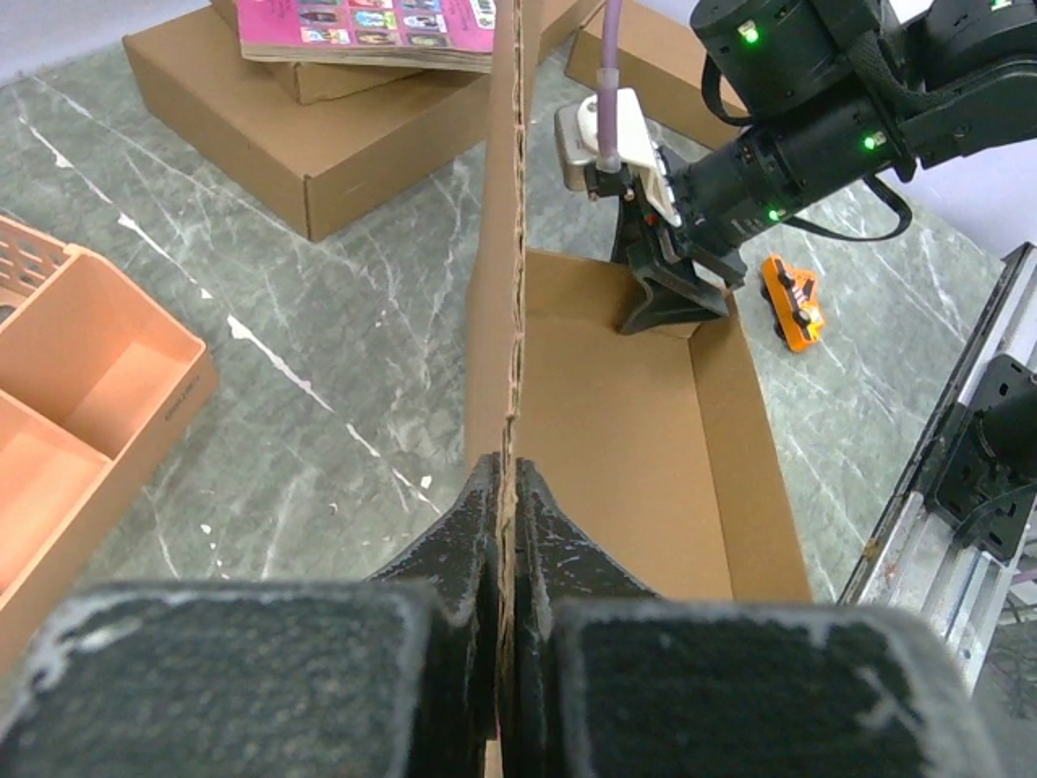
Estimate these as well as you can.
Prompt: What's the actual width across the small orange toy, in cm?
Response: 4.0 centimetres

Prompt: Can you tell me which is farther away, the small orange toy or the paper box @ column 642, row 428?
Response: The small orange toy

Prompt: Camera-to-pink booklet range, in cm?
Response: 44.8 centimetres

